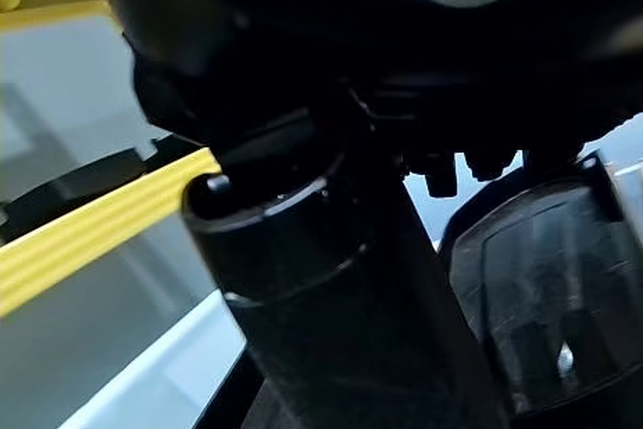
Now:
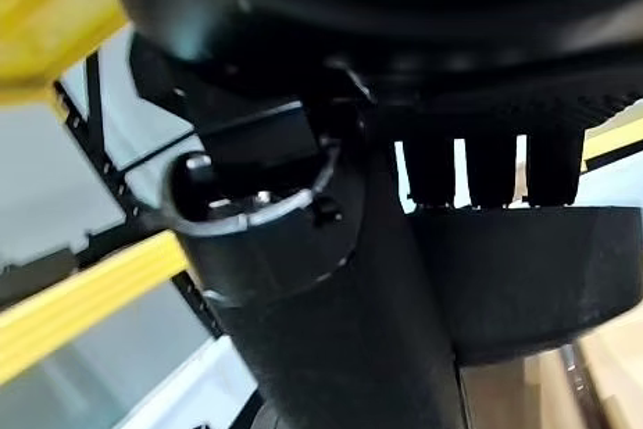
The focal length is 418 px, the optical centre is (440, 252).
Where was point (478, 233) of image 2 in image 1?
moved
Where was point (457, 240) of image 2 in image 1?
moved
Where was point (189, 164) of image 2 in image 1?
on the gripper
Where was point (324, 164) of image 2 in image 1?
on the gripper
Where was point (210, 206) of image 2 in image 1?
on the gripper
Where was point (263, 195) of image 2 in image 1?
moved
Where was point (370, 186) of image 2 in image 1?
on the gripper
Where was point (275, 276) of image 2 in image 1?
on the gripper
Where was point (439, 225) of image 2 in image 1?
moved
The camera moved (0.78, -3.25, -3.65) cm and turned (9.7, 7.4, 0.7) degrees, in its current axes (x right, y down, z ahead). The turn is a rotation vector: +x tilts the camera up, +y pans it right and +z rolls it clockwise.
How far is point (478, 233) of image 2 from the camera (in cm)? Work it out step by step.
Same point in image 1: it moved, so can't triangulate
Estimated depth ≈ 7.9 cm
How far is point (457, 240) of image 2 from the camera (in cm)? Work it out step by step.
Same point in image 1: it moved, so can't triangulate
Estimated depth ≈ 7.7 cm
